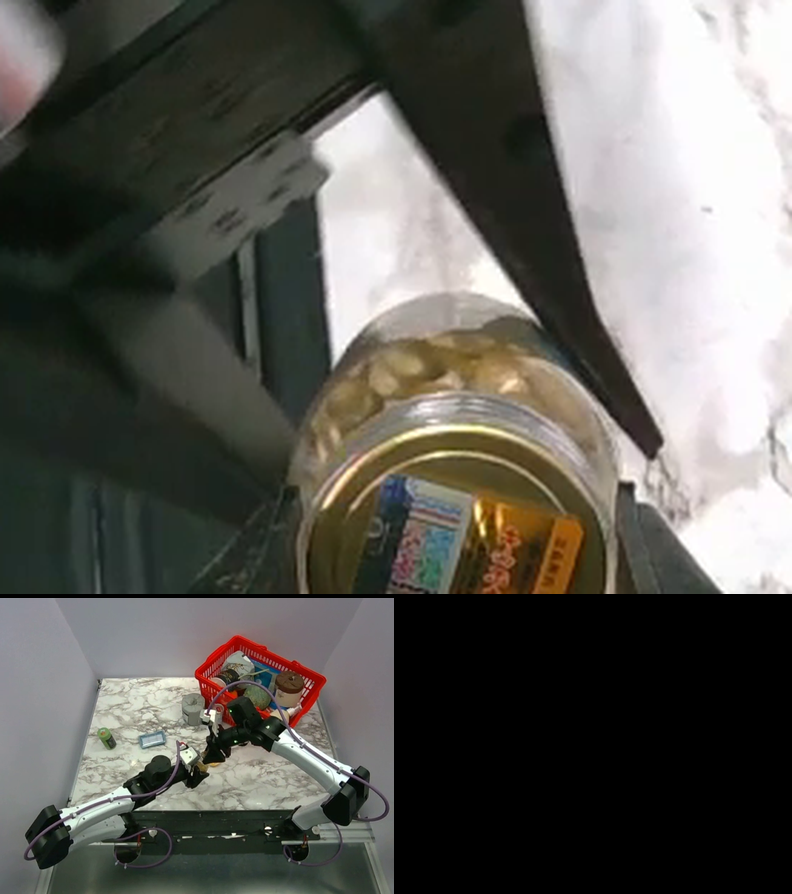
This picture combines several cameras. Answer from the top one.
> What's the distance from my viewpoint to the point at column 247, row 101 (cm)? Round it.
16 centimeters.
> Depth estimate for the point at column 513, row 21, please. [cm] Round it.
14 centimeters.
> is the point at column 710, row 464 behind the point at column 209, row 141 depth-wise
Yes.
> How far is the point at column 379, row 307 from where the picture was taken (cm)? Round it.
40 centimeters.
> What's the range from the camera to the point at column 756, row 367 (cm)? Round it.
35 centimeters.
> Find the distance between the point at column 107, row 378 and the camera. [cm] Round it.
15 centimeters.
